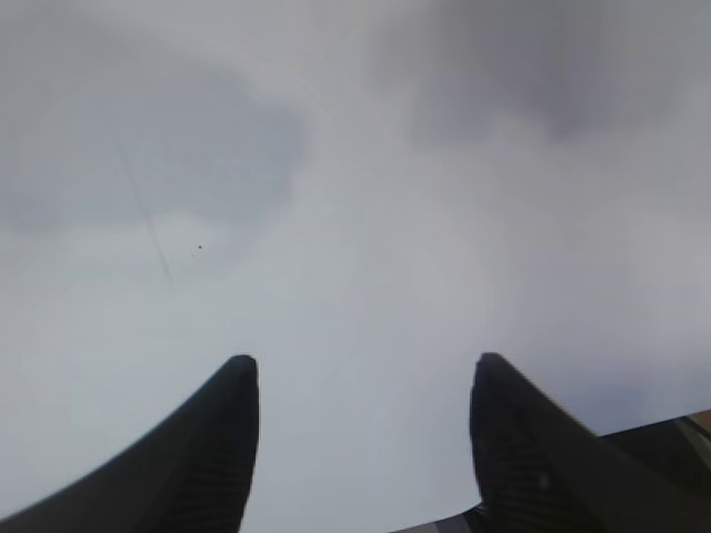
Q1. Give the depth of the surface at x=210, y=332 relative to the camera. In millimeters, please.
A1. 243 mm

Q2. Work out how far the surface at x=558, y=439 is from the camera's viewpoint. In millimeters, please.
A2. 84 mm

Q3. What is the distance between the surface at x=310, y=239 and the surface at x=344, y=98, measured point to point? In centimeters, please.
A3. 6 cm

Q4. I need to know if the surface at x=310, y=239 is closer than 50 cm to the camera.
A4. Yes

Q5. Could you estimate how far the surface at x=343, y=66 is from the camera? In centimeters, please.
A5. 23 cm

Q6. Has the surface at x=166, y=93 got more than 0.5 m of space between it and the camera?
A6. No

